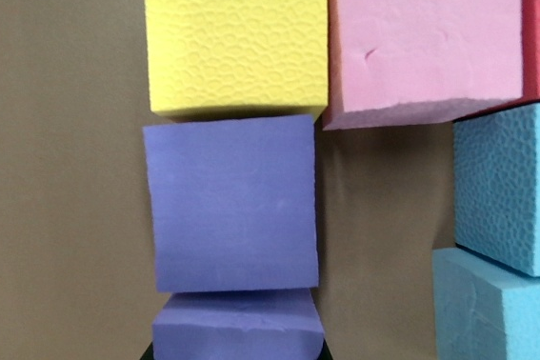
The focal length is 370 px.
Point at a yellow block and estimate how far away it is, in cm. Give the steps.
Pixel: (237, 47)
Endpoints: (148, 50), (327, 50)
Size in pixels = 327 - 148 = 179 px
True size: about 5.9 cm
Depth = focal length * true size / size in pixels = 370 * 5.9 / 179 = 12.2 cm
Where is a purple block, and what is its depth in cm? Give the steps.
Pixel: (230, 182)
Endpoints: (228, 121), (239, 290)
Size in pixels = sqrt((239 - 228)^2 + (290 - 121)^2) = 169 px
True size: about 5.8 cm
Depth = focal length * true size / size in pixels = 370 * 5.8 / 169 = 12.7 cm
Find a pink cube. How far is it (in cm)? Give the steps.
Pixel: (426, 50)
Endpoints: (330, 54), (521, 54)
Size in pixels = 521 - 330 = 191 px
True size: about 6.2 cm
Depth = focal length * true size / size in pixels = 370 * 6.2 / 191 = 12.0 cm
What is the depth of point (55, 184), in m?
0.19
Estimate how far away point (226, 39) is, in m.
0.12
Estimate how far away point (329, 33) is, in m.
0.13
